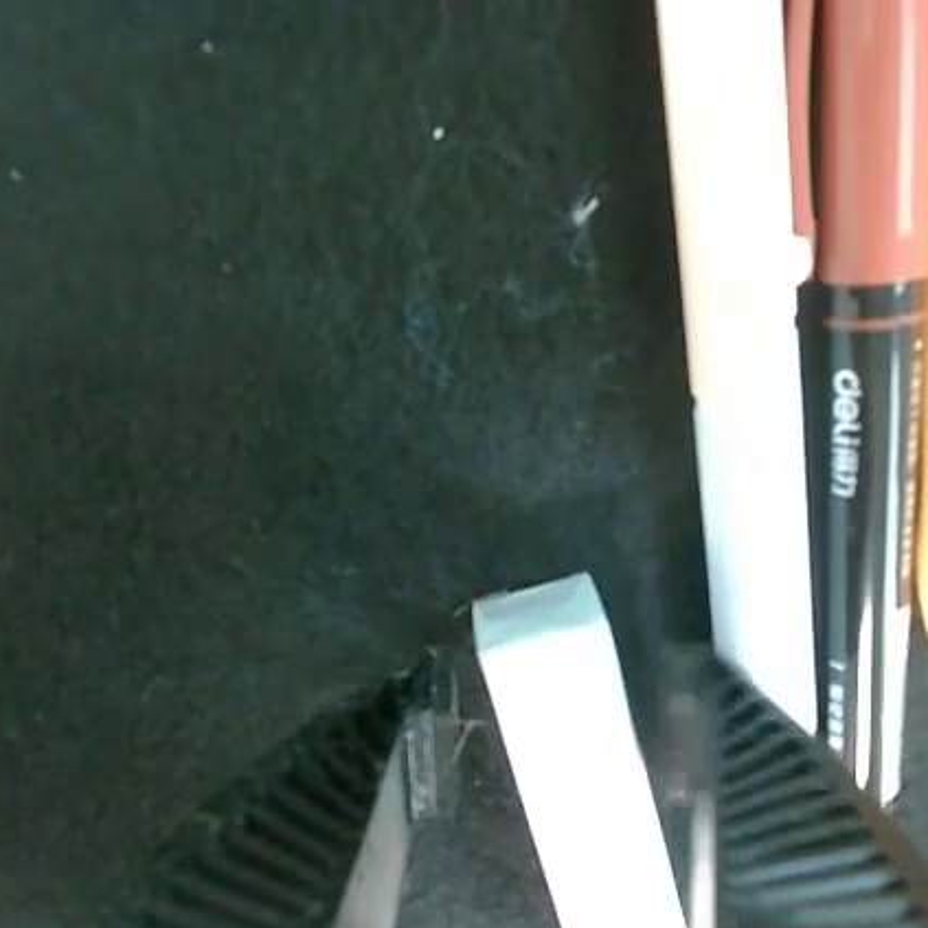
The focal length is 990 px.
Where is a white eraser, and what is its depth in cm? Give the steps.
Position in the image: (547, 657)
Endpoints: (527, 819), (650, 787)
Size in the image = sqrt((650 - 527)**2 + (819 - 787)**2) = 127 px
Real size ~ 1.8 cm
Depth = focal length * real size / size in the image = 990 * 1.8 / 127 = 14.0 cm
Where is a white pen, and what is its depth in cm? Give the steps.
Position in the image: (742, 257)
Endpoints: (690, 370), (800, 360)
Size in the image = sqrt((800 - 690)**2 + (370 - 360)**2) = 110 px
Real size ~ 1.3 cm
Depth = focal length * real size / size in the image = 990 * 1.3 / 110 = 11.7 cm
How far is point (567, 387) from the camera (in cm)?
12.9
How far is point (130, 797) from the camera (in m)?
0.146
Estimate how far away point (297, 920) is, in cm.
8.7
